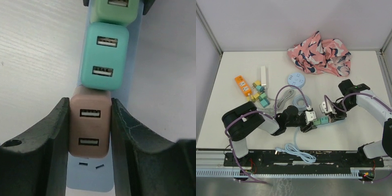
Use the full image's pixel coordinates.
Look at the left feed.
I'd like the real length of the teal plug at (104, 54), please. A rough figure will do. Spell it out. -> Thirty-nine millimetres.
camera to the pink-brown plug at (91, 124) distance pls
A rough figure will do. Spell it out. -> One hundred twenty-six millimetres.
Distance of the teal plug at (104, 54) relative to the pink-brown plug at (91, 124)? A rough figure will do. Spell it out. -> Forty-two millimetres.
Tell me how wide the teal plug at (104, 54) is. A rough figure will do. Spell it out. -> Twenty-six millimetres.
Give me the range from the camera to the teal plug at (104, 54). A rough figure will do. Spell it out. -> One hundred twenty-nine millimetres.
